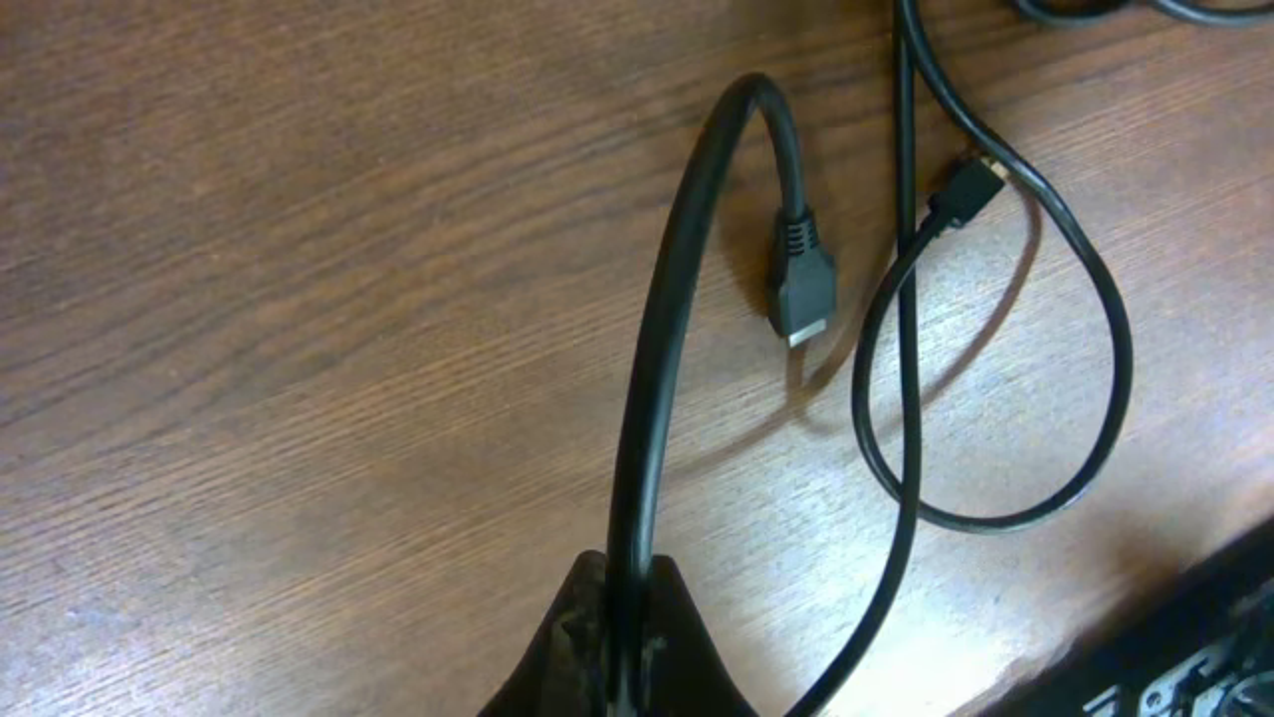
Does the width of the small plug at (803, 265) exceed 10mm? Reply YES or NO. YES
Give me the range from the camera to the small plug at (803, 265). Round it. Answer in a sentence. The small plug at (803, 265) sits 20cm from the camera.
